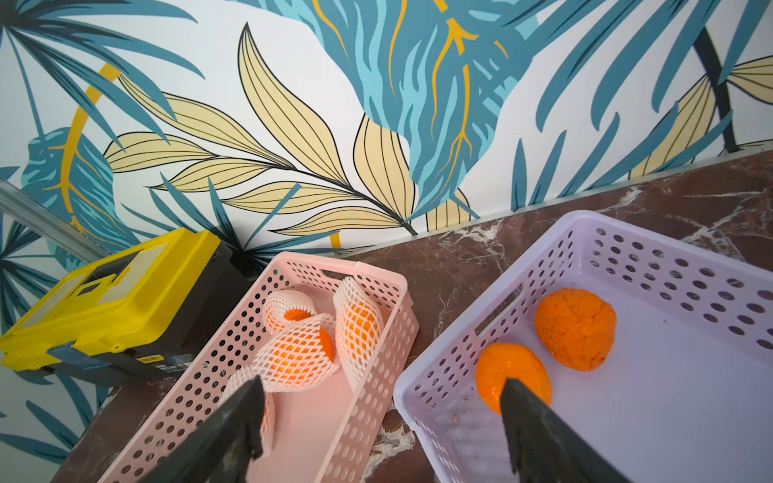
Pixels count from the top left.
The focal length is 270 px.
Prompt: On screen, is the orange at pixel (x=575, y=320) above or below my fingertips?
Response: The orange at pixel (x=575, y=320) appears above the fingertips in the photo.

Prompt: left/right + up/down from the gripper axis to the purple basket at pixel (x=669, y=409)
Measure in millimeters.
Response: It's 233 millimeters to the right and 125 millimeters down in the gripper's frame.

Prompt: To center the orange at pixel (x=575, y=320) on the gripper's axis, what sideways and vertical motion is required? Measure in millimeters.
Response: To line the gripper up with the orange at pixel (x=575, y=320) in its own frame, it should move 167 millimeters to the right and 75 millimeters down.

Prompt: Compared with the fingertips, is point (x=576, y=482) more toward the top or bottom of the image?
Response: Point (x=576, y=482) is nearer the bottom of the image than the fingertips.

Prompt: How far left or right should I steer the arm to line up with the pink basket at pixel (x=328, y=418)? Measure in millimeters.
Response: It's 62 millimeters to the left.

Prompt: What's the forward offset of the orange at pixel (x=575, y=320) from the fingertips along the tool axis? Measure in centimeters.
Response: About 11.7 centimeters, forward only.

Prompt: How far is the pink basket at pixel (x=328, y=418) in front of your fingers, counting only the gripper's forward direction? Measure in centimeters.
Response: That'd be 13.6 centimeters.

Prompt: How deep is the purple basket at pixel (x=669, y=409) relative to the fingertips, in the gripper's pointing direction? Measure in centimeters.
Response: 7.7 centimeters in the pointing direction.

